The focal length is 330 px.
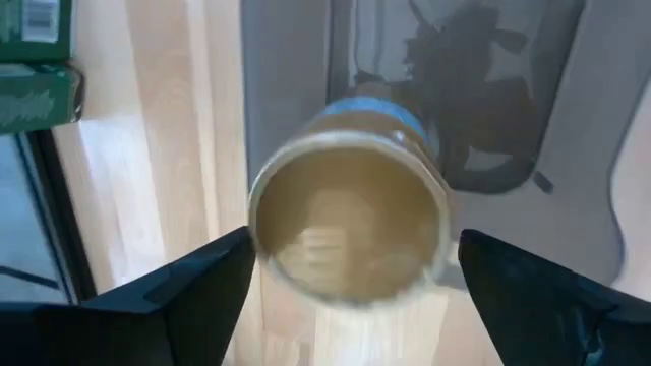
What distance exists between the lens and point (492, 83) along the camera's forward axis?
173 millimetres

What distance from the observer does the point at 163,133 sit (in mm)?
249

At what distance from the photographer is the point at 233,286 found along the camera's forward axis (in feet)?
0.261

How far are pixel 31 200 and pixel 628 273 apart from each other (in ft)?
1.489

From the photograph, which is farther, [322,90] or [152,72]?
[152,72]

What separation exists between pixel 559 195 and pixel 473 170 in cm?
4.8

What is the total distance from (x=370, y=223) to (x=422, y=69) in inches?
4.60

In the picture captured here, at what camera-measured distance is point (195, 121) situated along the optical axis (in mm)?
237

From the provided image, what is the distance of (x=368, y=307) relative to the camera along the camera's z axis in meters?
0.102

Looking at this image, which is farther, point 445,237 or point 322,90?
point 322,90

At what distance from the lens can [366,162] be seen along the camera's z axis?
3.62 inches

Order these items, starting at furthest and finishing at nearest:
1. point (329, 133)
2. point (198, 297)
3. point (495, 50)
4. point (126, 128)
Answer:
1. point (126, 128)
2. point (495, 50)
3. point (329, 133)
4. point (198, 297)

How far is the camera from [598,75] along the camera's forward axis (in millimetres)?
159

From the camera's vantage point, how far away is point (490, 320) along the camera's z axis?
8.7 centimetres

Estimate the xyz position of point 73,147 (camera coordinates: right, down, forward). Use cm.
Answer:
(-22.0, -3.4, 28.2)

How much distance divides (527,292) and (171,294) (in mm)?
75

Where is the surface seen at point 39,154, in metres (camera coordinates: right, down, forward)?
(-0.246, -0.028, 0.277)
